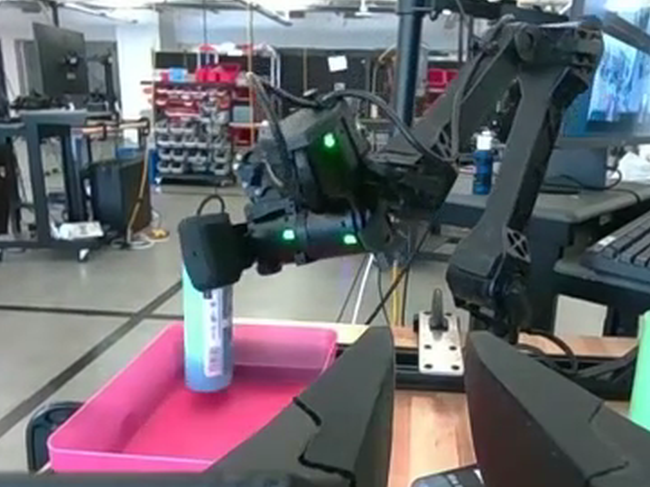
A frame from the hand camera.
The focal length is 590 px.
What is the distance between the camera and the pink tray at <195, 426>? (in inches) 23 in.
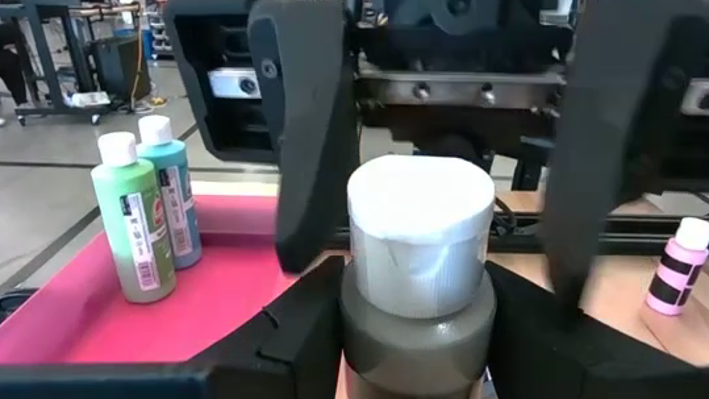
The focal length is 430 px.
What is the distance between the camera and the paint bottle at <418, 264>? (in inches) 3 in.
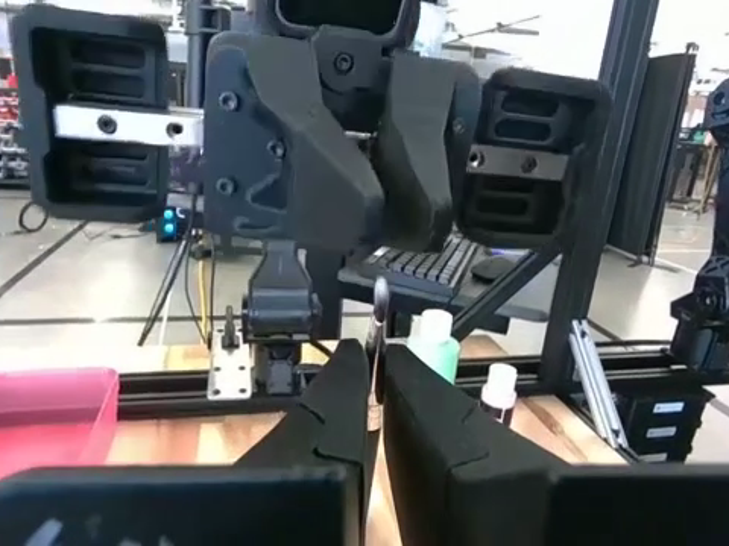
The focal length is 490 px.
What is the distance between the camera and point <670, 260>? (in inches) 158 in.
